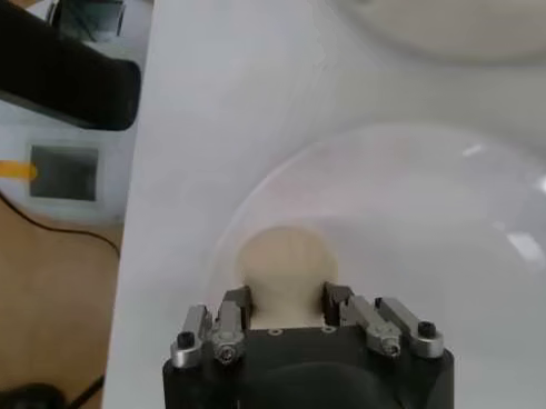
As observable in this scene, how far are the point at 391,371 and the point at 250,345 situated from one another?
0.187 feet

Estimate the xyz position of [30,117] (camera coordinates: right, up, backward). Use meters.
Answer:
(-0.555, 0.199, -0.830)

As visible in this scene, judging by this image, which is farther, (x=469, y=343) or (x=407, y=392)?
(x=469, y=343)

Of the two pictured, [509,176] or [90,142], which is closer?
[509,176]

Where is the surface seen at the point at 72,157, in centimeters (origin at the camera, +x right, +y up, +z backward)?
(-45.4, 10.7, -82.3)

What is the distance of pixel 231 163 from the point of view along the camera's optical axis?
30.3cm

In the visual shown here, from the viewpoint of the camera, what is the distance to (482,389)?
273 millimetres

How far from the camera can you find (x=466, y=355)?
276 millimetres

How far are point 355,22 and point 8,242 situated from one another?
116.1 centimetres

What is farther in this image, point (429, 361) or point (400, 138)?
point (400, 138)

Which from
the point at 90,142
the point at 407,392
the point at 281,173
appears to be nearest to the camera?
the point at 407,392

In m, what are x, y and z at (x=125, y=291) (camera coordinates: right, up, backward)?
(-0.119, -0.070, -0.290)

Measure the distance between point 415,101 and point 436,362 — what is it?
0.228 metres

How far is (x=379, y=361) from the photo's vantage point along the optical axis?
0.143 meters

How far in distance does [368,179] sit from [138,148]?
19.0 cm

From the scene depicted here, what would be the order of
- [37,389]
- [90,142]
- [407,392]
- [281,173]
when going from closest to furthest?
1. [407,392]
2. [281,173]
3. [90,142]
4. [37,389]

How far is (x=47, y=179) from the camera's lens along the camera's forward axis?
0.825m

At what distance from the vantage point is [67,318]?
1.024 m

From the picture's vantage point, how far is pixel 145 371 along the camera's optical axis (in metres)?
0.282

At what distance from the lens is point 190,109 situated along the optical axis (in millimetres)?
310

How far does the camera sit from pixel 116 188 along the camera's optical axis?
2.678 feet

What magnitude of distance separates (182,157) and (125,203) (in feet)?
1.878

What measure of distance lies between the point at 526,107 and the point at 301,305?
0.251 m
